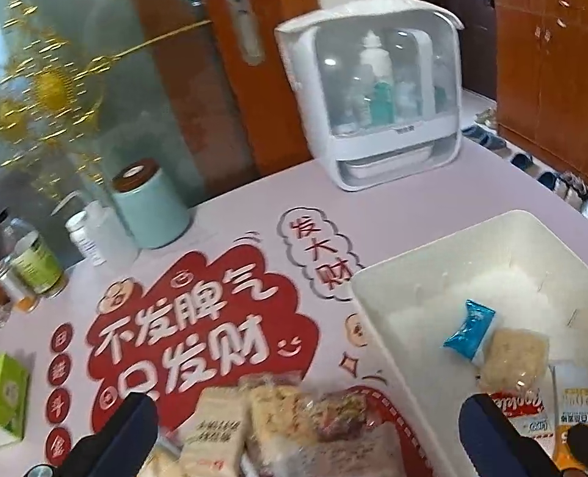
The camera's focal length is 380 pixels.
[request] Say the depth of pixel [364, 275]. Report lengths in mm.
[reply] Maybe 375 mm.
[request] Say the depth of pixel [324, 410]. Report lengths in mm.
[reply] Maybe 323 mm.
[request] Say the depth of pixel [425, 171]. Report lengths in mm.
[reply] Maybe 641 mm.
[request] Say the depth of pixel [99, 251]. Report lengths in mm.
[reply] Maybe 611 mm.
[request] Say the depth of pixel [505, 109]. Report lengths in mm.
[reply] Maybe 1958 mm.
